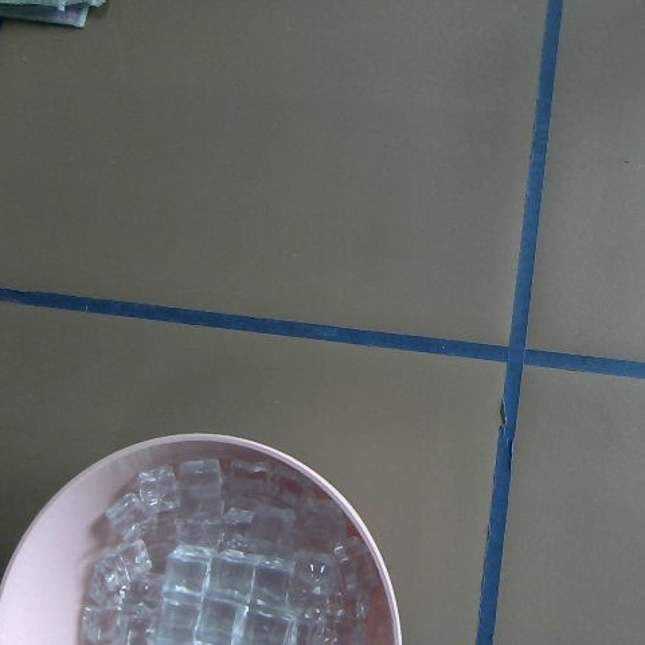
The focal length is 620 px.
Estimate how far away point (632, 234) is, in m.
0.401
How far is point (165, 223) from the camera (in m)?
0.427
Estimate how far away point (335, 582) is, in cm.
33.6
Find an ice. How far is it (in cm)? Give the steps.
Location: (131, 516)
Edge pixels: (113, 531), (146, 505)
Apparent span = √((146 - 113)² + (531 - 505)²) = 42 px
Real span ≈ 2.4 cm
Distance from the camera = focal length · real span / apparent span = 620 · 2.4 / 42 = 35.4 cm
